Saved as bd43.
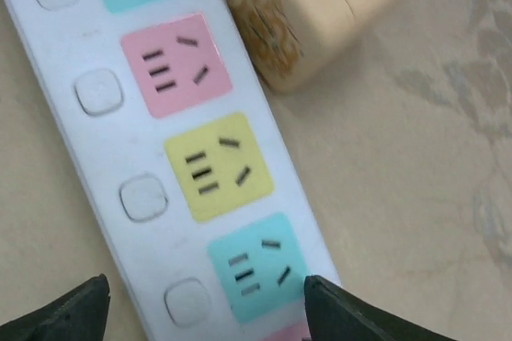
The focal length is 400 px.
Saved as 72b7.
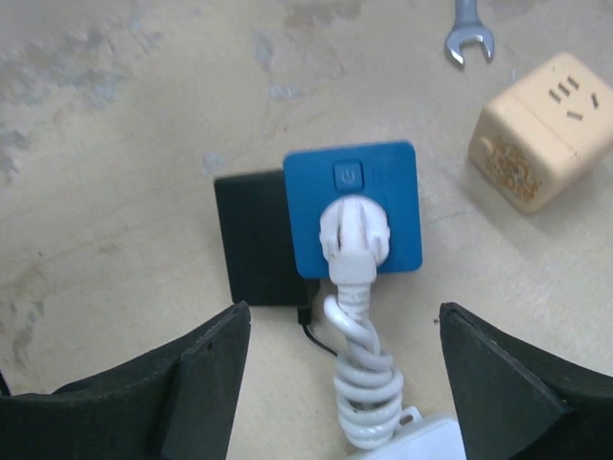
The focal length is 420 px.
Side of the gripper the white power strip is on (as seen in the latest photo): right
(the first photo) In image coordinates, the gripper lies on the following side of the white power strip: right.
